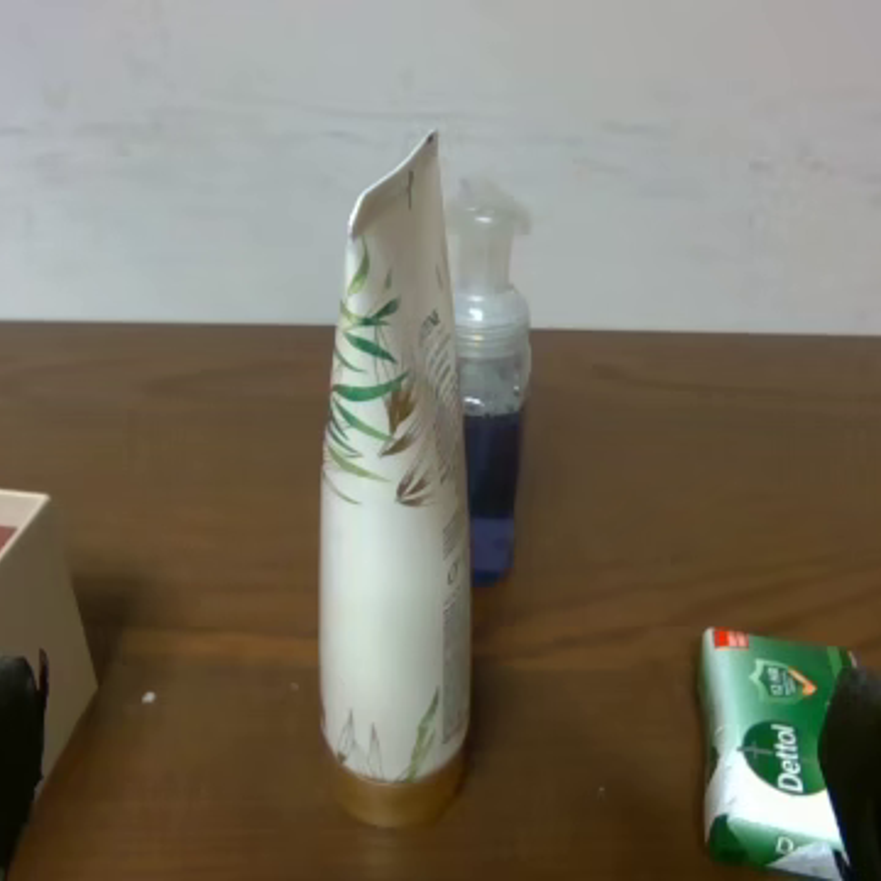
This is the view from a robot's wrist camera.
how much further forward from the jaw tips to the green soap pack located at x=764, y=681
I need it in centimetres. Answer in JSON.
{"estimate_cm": 15.4}

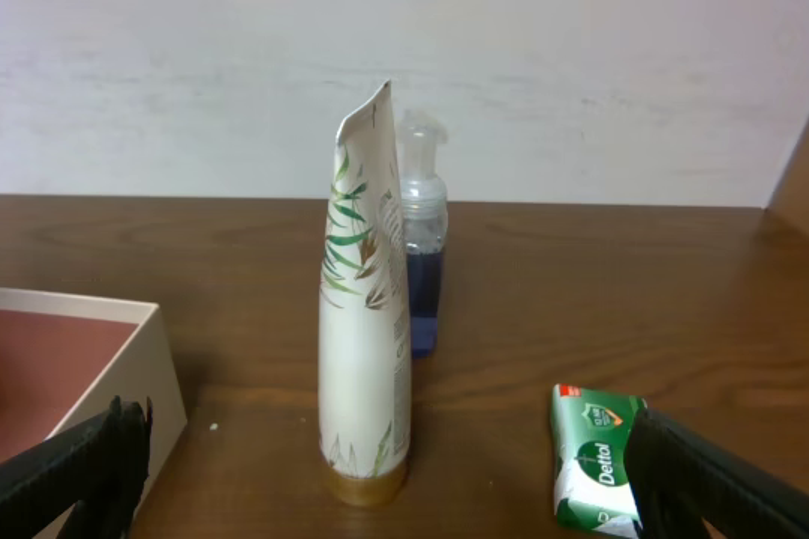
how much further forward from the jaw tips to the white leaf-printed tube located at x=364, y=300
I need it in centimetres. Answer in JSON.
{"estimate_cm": 10.4}

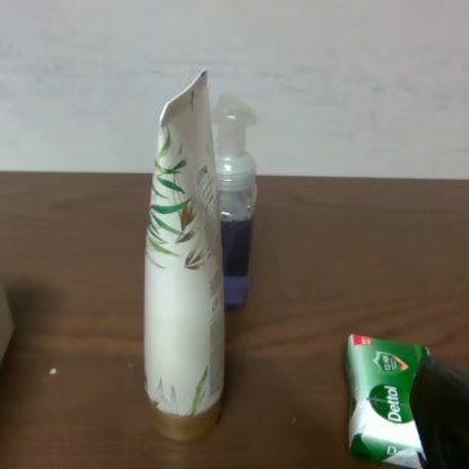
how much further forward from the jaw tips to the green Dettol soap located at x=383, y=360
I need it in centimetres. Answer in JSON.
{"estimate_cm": 15.7}

